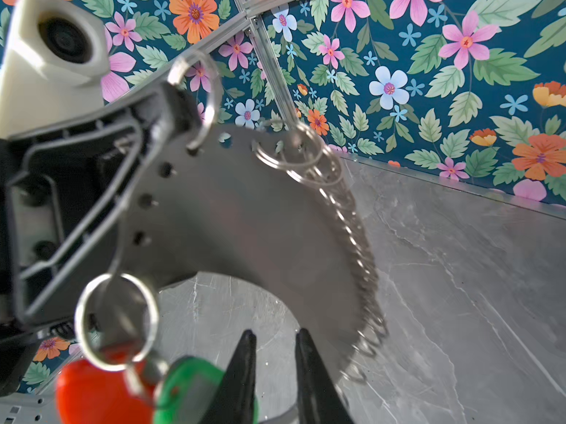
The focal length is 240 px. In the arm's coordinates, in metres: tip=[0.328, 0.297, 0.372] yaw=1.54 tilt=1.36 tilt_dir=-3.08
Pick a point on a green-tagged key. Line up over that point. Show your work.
Green-tagged key: pixel (187, 391)
Where the gripper would land: (270, 340)
Offset right in the picture ≈ -0.012 m
Offset up in the picture ≈ -0.019 m
Picture right, in the arm's axes = (cos(yaw), sin(yaw)) = (cos(1.54), sin(1.54)) = (0.031, 1.000)
Picture up, in the arm's axes = (-sin(yaw), cos(yaw)) = (-1.000, 0.031)
Move = offset right · picture right + offset up · picture up = -0.012 · (0.031, 1.000) + (-0.019) · (-1.000, 0.031) = (0.019, -0.013) m
New position = tip + move = (0.328, 0.297) + (0.019, -0.013) = (0.347, 0.284) m
Length of the move = √(0.019² + (-0.013)²) = 0.023 m
Already lined up (within 0.02 m)? 0.023 ≥ 0.02, so no
